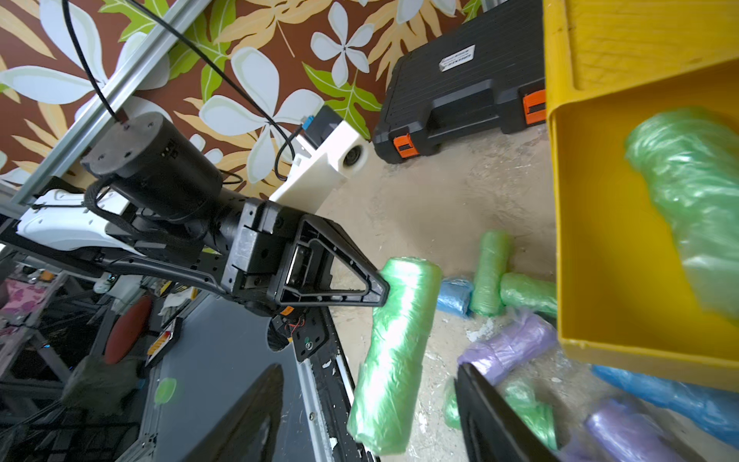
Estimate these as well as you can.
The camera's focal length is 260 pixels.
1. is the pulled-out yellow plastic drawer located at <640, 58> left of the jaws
no
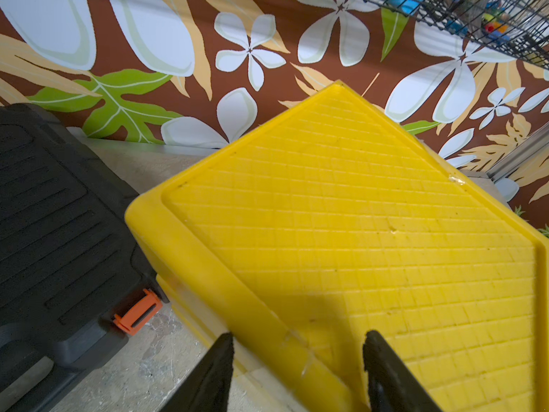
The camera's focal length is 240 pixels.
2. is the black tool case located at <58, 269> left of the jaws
yes
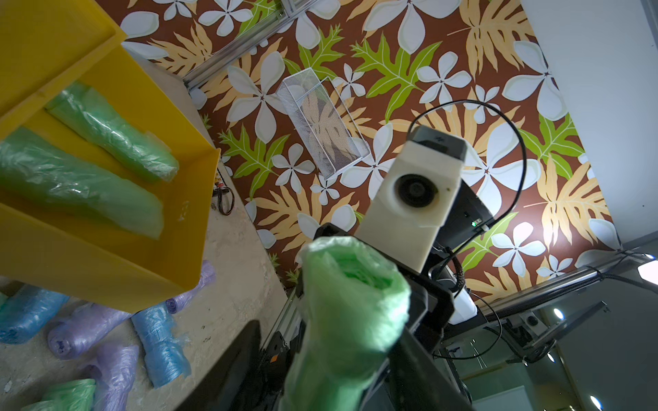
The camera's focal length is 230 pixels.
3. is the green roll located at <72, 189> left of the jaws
yes
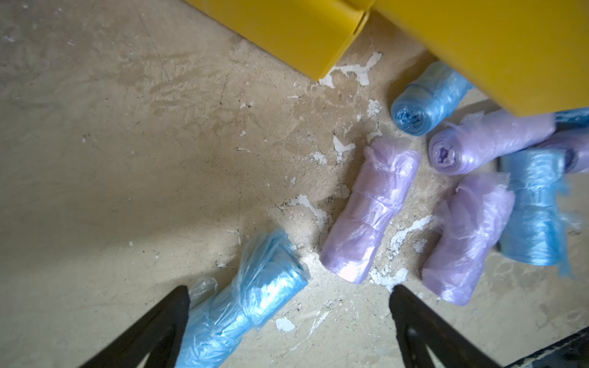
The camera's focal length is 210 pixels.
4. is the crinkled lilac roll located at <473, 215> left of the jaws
no
